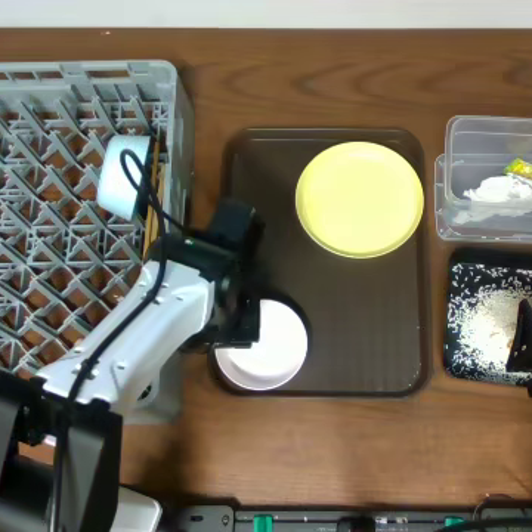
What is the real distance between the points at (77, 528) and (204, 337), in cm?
35.6
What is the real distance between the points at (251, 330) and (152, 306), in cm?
24.9
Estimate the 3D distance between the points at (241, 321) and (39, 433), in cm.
33.1
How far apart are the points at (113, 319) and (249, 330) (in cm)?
27.2
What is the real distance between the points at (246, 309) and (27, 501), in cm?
37.5
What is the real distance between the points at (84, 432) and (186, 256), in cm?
21.5
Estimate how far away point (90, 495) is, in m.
0.43
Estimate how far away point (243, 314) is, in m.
0.79
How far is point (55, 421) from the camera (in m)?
0.46
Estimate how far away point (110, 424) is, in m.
0.43
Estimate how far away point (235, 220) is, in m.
0.69
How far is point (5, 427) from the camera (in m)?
0.43
